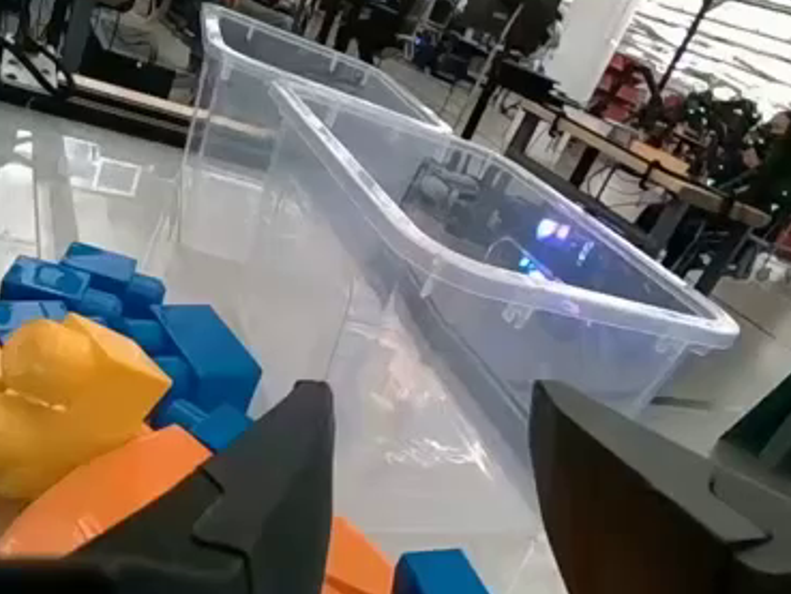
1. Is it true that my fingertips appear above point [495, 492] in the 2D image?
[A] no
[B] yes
[B]
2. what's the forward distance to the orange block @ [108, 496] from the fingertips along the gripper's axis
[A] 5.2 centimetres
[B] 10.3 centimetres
[B]
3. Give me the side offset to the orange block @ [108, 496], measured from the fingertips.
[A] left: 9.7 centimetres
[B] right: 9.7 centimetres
[A]
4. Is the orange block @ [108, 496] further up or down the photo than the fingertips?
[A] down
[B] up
[A]
